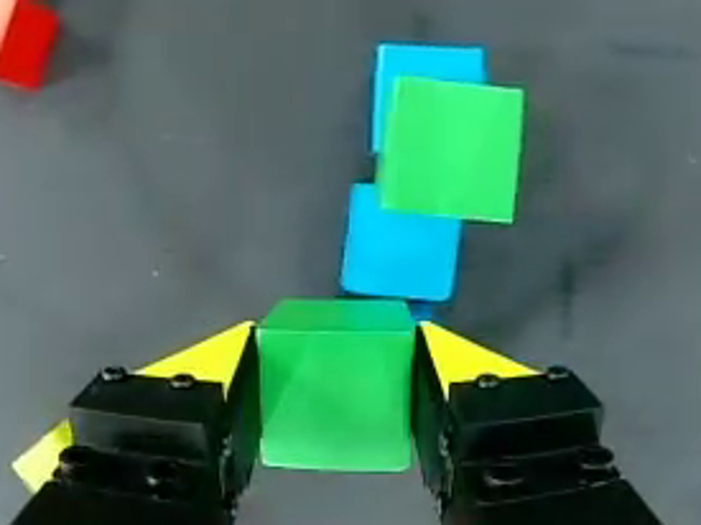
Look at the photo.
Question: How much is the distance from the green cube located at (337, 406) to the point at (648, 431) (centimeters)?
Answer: Just about 14.8 cm.

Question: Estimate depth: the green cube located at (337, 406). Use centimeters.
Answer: 9.9 cm from the camera.

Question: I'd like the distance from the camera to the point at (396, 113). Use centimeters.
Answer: 11.1 cm or so.

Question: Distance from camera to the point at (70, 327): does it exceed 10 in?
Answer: No.

